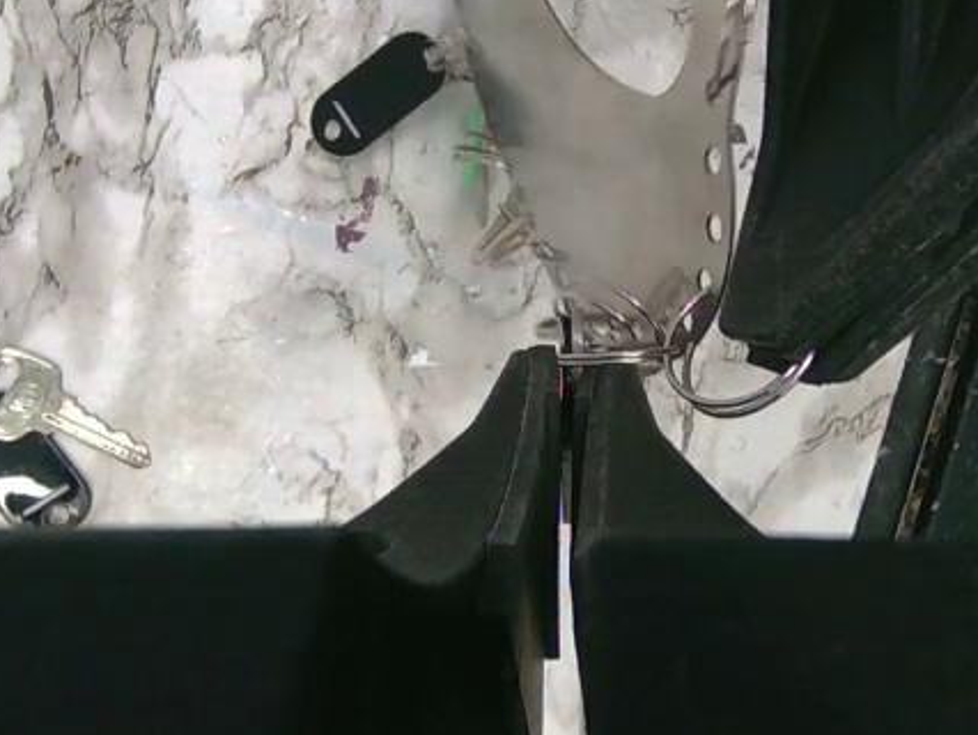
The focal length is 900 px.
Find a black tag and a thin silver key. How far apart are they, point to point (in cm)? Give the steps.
Black tag: pixel (393, 81), depth ≈ 28.2 cm
Thin silver key: pixel (37, 403), depth ≈ 26.3 cm
Gap across the image ≈ 14.1 cm
Depth gap = 28.2 - 26.3 = 1.9 cm
Total distance = sqrt(gap across the image^2 + depth gap^2) = sqrt(14.1^2 + 1.9^2) = 14.2 cm
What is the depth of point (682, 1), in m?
0.311
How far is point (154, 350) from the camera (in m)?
0.273
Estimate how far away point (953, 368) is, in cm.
35.8
